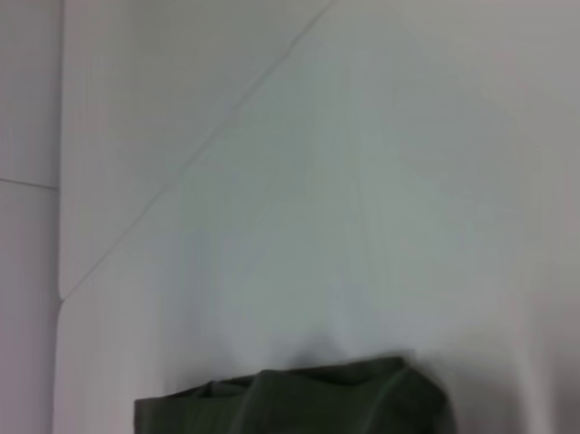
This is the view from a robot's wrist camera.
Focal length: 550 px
Along the camera's optical axis, how much farther is the point at (205,185) than the point at (547,386)? Report lengths in mm. Digits only. 256
Which is at a greater distance from the camera, the point at (320,102) or the point at (375,170)? point at (320,102)
Depth estimate for the point at (327,248), please. Report lengths in mm. Digits only. 310
From where this photo was taken, how far away is the point at (431,186)? Report lengths in mm. Digits only. 255
distance camera the point at (197,368)
Report lengths in mm. Digits only. 416
